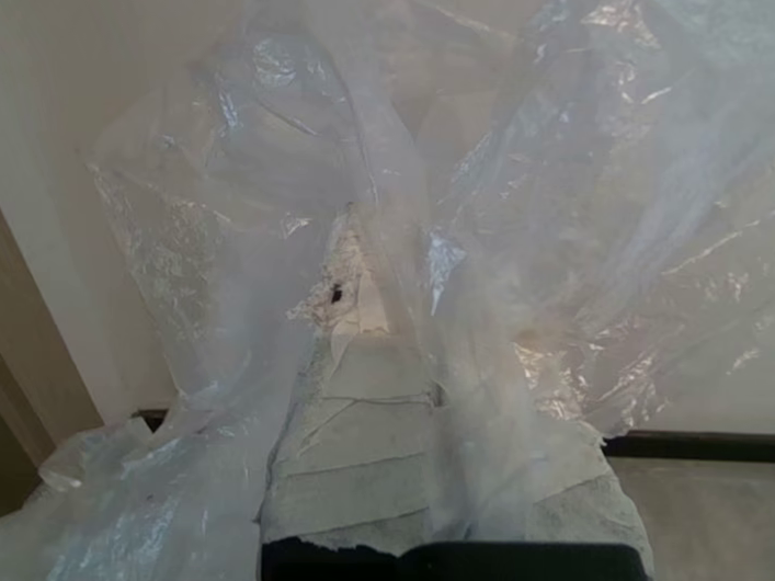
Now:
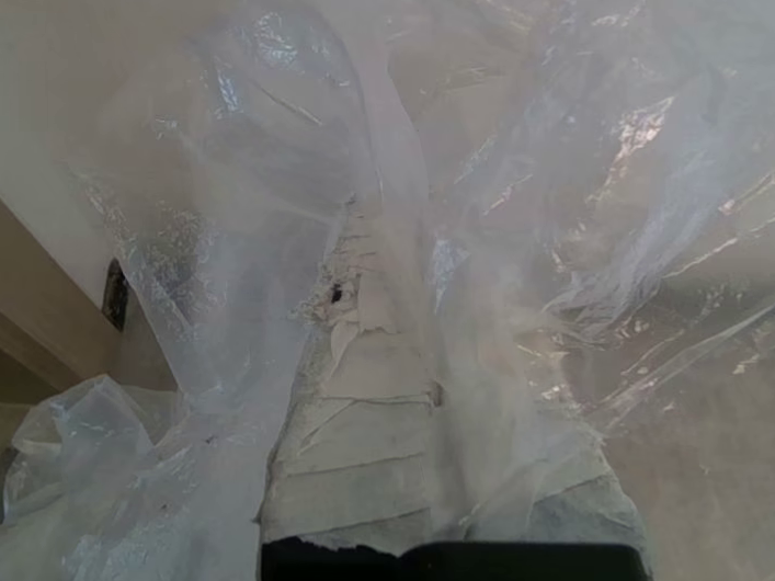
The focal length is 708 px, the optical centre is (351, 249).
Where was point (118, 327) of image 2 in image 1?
hidden
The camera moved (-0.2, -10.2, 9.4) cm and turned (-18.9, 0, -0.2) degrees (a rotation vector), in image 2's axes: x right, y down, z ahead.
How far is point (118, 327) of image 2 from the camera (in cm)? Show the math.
Same point in image 1: hidden, so can't triangulate
Estimated depth ≈ 83.8 cm
